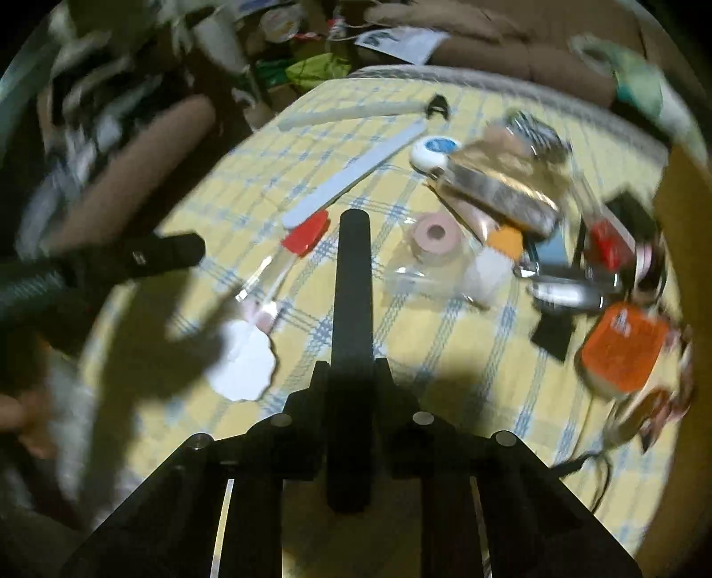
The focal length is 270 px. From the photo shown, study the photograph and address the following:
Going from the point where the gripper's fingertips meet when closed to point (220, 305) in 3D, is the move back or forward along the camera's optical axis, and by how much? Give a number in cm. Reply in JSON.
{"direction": "forward", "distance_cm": 3.6}

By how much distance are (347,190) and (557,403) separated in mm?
189

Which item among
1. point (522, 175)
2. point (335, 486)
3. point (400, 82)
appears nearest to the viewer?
point (335, 486)

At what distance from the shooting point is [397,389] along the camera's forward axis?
96 mm

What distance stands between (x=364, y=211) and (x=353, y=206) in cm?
1.6

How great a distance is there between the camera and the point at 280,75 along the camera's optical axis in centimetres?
103.9

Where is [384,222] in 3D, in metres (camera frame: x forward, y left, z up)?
(0.167, -0.022, 0.046)

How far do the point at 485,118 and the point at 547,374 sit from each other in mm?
252

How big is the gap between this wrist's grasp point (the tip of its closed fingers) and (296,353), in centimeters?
3.0

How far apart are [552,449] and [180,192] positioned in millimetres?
820

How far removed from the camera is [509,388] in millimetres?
106

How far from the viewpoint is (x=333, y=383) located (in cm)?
11.4

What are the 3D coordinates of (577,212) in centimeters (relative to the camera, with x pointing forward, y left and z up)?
(14.0, -16.5, 6.0)

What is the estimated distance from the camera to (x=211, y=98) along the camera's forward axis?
55.5 cm

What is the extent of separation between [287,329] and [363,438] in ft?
0.234

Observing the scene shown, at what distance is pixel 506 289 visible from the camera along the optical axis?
0.422 ft

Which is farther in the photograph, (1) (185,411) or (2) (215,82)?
(2) (215,82)

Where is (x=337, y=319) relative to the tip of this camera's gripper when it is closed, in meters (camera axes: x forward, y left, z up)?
(0.002, 0.007, 0.025)

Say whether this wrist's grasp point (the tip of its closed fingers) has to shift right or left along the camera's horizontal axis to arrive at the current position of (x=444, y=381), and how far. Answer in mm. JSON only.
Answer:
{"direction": "right", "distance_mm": 42}

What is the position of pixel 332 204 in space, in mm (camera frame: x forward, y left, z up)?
(186, 12, 65)

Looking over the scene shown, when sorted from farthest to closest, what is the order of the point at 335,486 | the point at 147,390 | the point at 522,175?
the point at 147,390 → the point at 522,175 → the point at 335,486

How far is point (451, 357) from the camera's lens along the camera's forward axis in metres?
0.120

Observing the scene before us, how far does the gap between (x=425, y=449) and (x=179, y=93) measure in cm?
95.6

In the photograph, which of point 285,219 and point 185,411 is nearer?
point 185,411

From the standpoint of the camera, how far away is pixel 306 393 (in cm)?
9.4

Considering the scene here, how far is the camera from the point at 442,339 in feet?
0.410

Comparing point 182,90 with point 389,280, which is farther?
point 182,90
